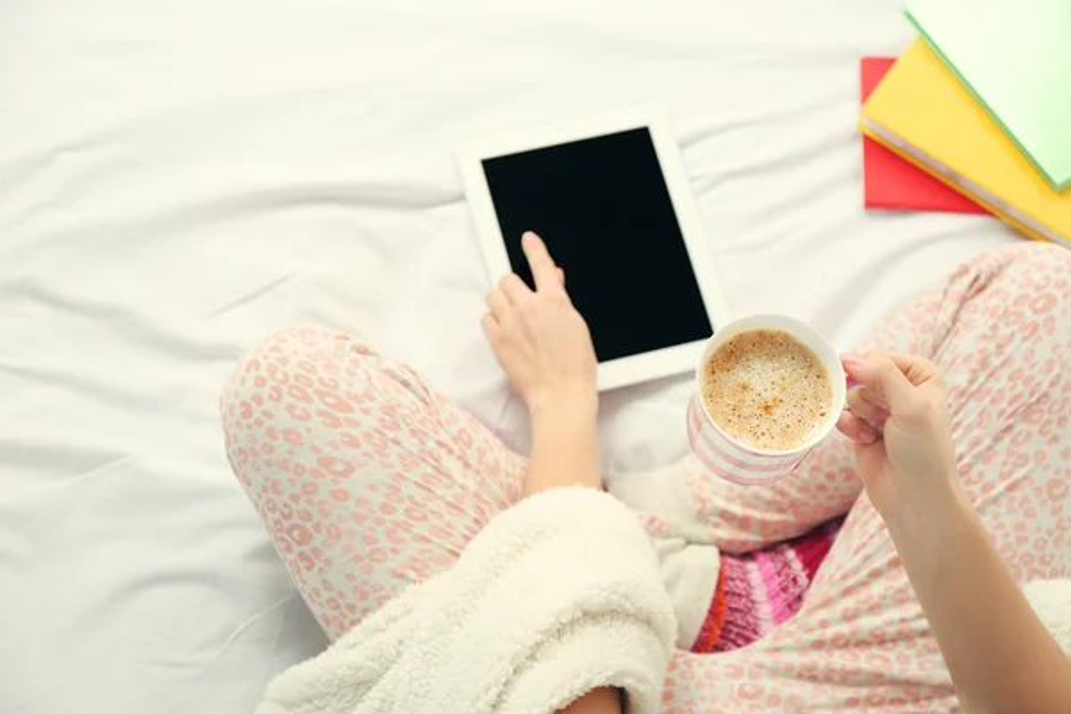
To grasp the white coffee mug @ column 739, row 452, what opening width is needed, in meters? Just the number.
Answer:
0.1
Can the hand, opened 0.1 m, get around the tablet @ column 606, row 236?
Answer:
no
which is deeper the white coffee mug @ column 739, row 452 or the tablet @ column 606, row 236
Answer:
tablet
